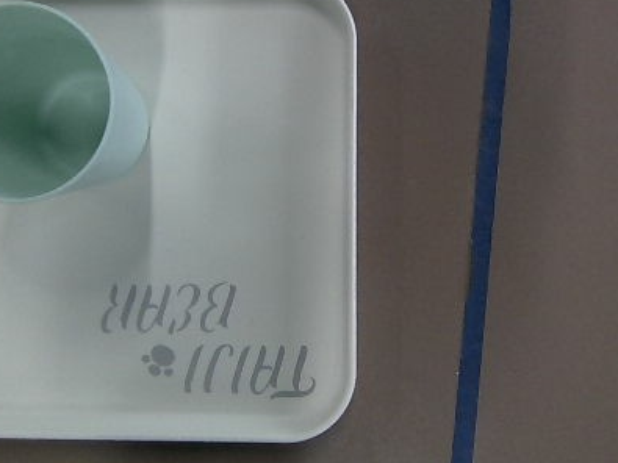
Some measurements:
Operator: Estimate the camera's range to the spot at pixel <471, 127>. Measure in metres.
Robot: 0.346 m
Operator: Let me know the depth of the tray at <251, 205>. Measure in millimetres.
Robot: 353 mm
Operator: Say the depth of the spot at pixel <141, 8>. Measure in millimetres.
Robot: 352 mm
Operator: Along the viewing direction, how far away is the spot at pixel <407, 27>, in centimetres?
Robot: 34.6 cm
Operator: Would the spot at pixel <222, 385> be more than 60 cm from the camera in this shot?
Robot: no
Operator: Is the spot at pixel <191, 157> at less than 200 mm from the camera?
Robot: no
